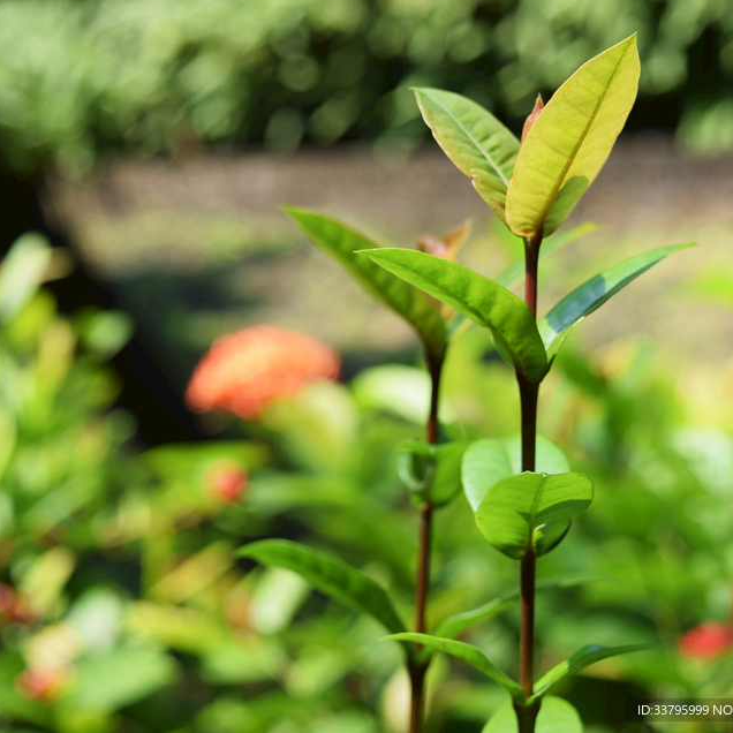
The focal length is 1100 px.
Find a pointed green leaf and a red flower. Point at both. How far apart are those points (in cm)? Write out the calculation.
Pointed green leaf: pixel (572, 141), depth: about 21.9 cm
Red flower: pixel (258, 370), depth: about 61.4 cm
Difference in the image plane: about 9.9 cm
Depth difference = 61.4 - 21.9 = 39.5 cm
Distance = sqrt(difference in the image plane^2 + depth difference^2) = sqrt(9.9^2 + 39.5^2) = 40.7 cm
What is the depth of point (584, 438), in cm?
54.3
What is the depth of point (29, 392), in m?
0.689
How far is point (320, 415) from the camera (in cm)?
58.0
